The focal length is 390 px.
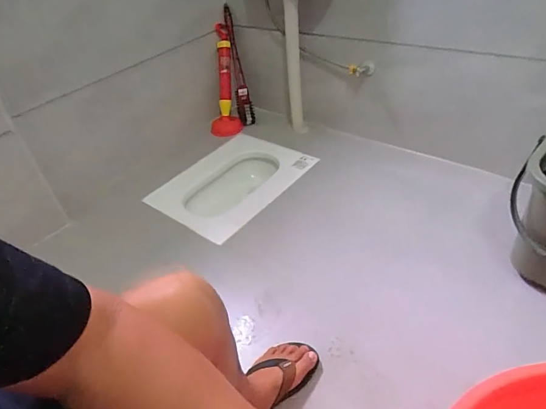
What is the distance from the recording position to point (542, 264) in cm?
92.4

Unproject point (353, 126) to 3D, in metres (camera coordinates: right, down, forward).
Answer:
(0.346, -0.335, 1.703)

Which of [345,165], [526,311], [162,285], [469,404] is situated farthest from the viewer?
[345,165]

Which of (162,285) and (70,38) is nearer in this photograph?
(162,285)

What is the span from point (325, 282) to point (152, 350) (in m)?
0.86

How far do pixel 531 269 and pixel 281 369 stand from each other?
642mm

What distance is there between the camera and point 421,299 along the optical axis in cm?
105.0

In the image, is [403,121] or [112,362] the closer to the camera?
[112,362]

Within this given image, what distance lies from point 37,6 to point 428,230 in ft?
4.40

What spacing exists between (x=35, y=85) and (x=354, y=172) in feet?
3.62

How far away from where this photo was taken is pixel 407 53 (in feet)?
4.19

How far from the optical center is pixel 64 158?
1.34 meters

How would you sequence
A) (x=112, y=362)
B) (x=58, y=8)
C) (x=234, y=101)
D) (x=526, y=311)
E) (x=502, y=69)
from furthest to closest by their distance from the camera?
(x=234, y=101) → (x=502, y=69) → (x=58, y=8) → (x=526, y=311) → (x=112, y=362)

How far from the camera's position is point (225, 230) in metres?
1.22

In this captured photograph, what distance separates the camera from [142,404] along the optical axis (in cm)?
31.4

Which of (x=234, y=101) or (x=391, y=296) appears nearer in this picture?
(x=391, y=296)

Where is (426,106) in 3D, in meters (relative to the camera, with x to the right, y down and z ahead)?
(0.561, -0.362, 1.466)

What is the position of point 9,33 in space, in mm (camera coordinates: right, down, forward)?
(-745, -483, 1062)

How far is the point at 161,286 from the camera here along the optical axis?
43.6 cm

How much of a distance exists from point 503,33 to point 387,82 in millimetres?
375

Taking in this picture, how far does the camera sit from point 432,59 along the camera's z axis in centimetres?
127.8

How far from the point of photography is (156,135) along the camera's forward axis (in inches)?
65.43

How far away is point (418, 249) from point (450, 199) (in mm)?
213
